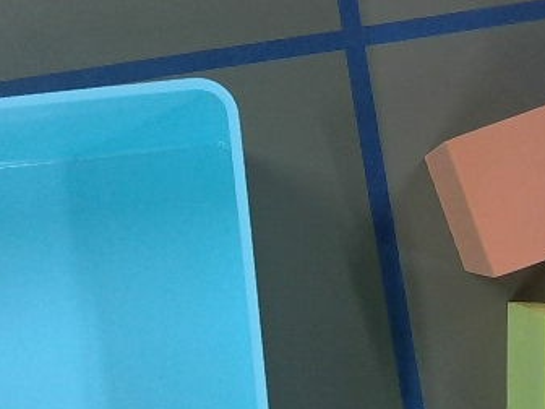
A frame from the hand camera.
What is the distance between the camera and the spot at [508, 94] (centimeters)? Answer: ~36.8 centimeters.
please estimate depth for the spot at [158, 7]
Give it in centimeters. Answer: ~37.7 centimeters.
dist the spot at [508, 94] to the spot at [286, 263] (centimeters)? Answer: ~13.8 centimeters.
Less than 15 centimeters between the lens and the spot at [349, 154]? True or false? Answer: False.
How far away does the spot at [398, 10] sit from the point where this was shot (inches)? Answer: ~14.6 inches.
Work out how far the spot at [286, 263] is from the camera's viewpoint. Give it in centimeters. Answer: ~36.9 centimeters.
